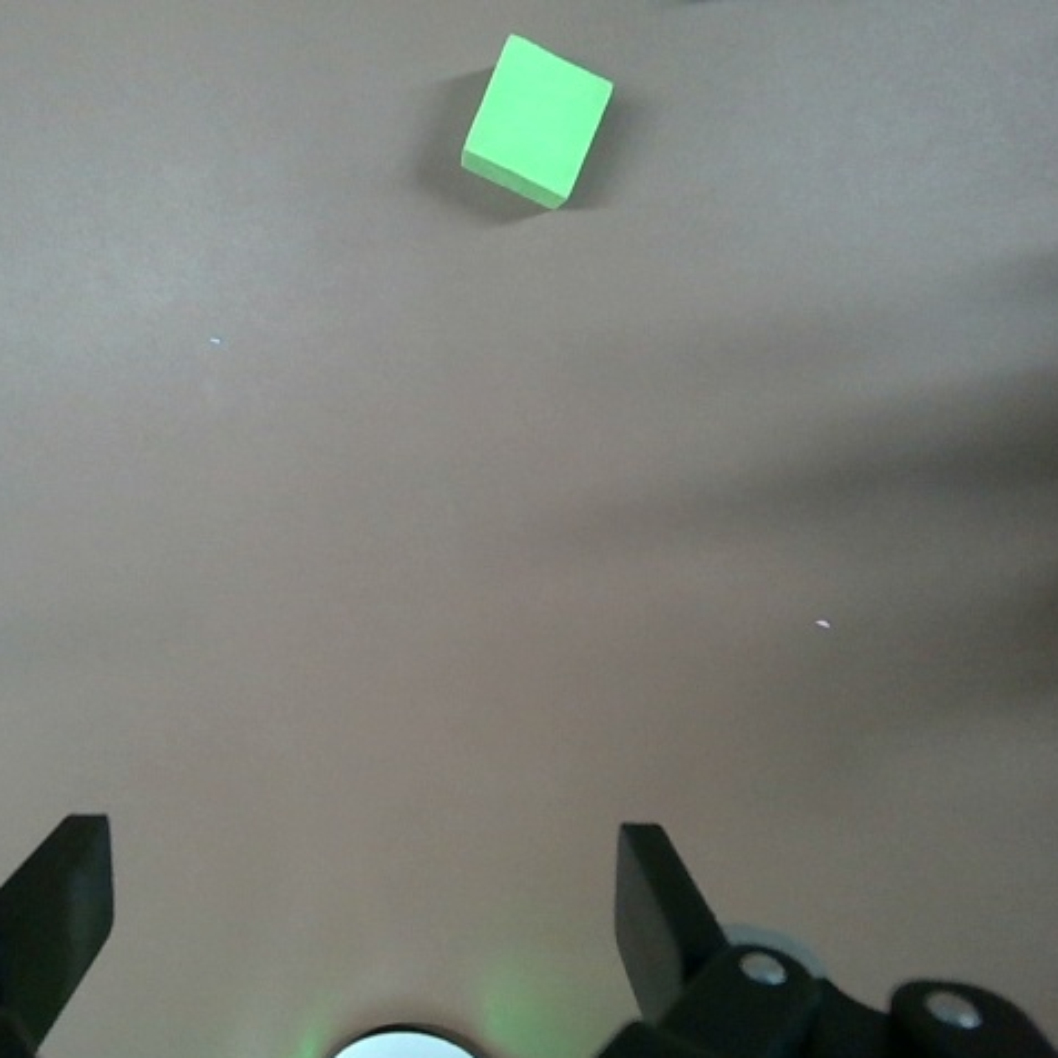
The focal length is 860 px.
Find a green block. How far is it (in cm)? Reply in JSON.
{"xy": [542, 105], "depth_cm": 43.8}
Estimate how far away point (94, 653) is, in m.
0.601
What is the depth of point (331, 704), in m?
0.604
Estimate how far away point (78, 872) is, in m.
0.135
